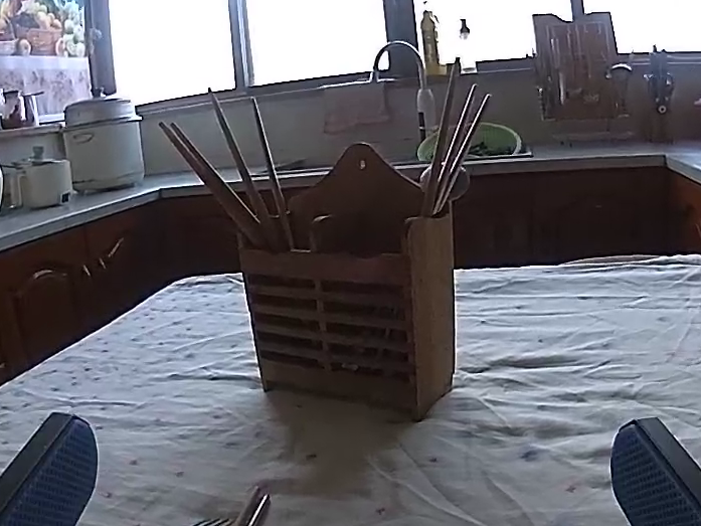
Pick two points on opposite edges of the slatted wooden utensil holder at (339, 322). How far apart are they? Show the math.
Physical size ~ 15.7 cm
Edge pixels: (254, 343), (454, 311)
Size in the image = sqrt((454 - 254)**2 + (343 - 311)**2) = 203 px
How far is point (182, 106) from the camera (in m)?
2.449
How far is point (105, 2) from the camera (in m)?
2.516
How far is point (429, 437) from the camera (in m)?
0.386
